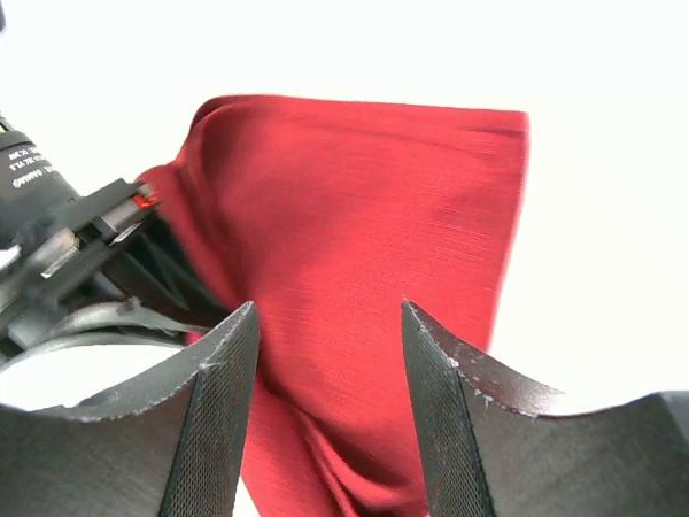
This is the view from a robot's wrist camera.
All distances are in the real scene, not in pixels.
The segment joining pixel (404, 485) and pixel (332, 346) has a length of 8.3 cm.
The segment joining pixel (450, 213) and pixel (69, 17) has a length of 32.5 cm.
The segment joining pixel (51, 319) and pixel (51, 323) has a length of 0.2 cm.
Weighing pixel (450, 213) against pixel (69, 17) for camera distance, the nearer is pixel (450, 213).
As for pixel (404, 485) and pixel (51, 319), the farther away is pixel (404, 485).
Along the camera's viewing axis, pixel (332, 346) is 25.5 cm out.
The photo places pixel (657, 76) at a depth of 18.1 cm.
